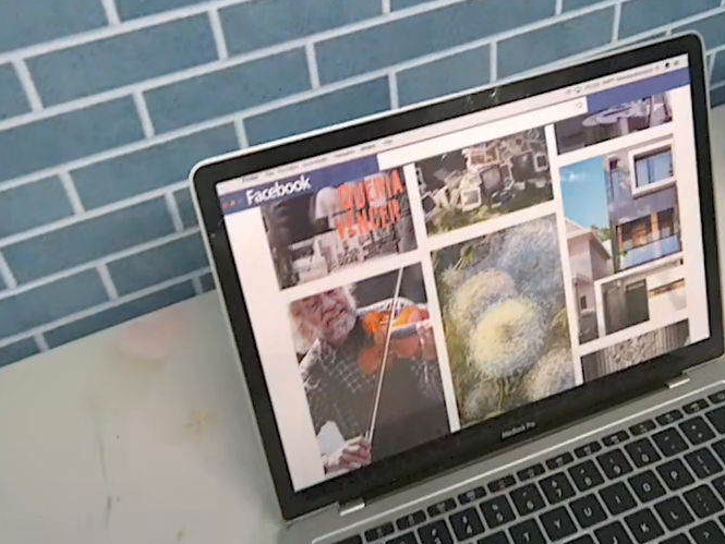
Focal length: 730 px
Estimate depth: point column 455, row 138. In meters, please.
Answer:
0.388 m.
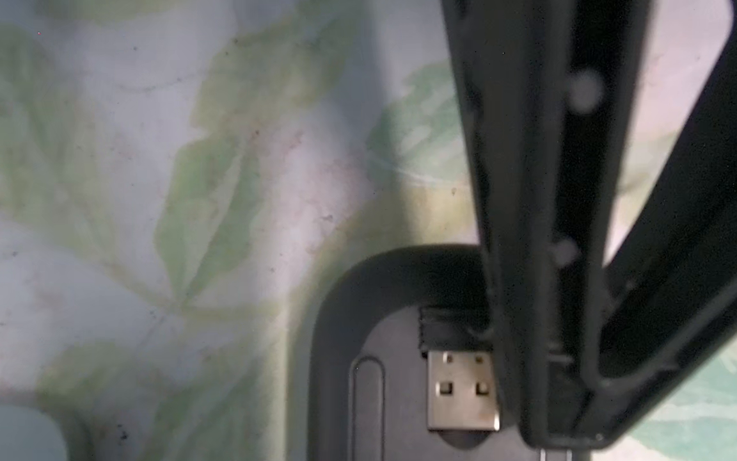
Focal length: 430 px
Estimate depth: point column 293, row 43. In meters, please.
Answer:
0.106 m.
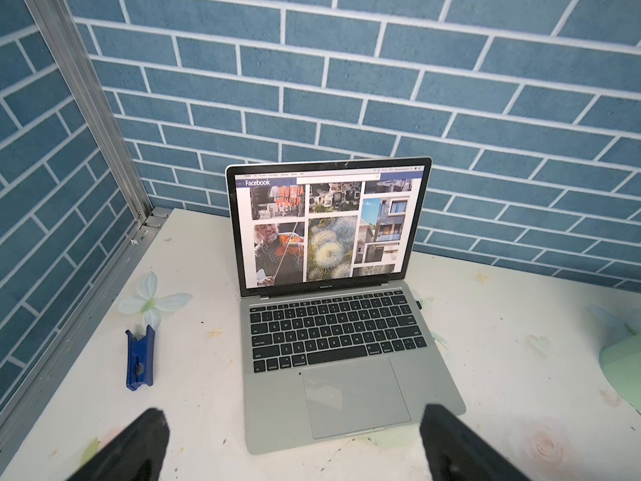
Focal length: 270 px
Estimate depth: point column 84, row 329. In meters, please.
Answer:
0.393 m.
